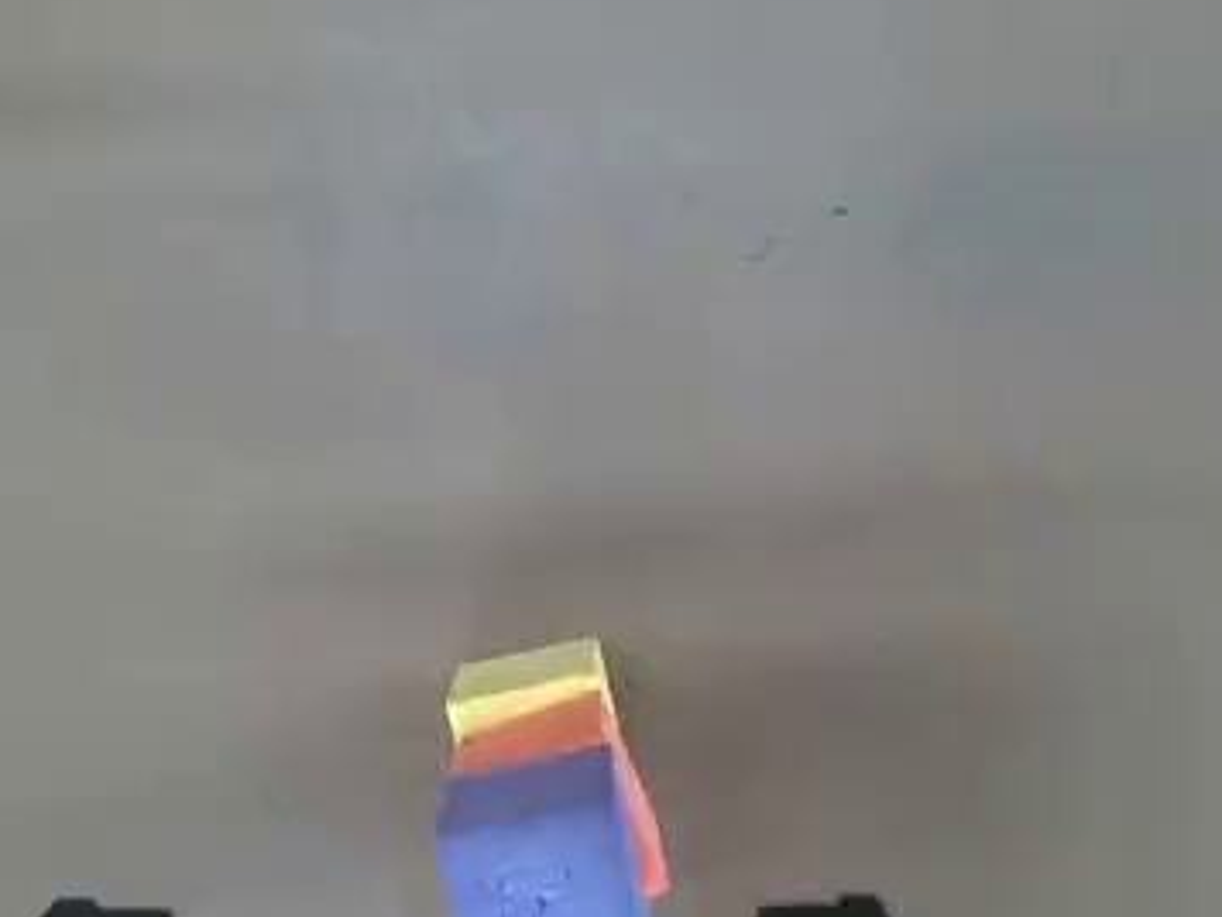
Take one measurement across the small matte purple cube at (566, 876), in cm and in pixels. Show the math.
Physical size ≈ 5.7 cm
Edge pixels: (452, 901), (636, 861)
Size in pixels = √((636 - 452)² + (901 - 861)²) = 188 px
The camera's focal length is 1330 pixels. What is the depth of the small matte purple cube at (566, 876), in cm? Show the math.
Distance from the camera = focal length × physical size / size in pixels = 1330 × 5.7 / 188 = 40.3 cm
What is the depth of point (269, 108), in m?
0.543
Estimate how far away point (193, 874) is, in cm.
59.5
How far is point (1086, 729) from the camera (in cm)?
57.9
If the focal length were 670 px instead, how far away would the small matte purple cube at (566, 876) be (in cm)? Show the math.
Distance from the camera = focal length × physical size / size in pixels = 670 × 5.7 / 188 = 20.3 cm
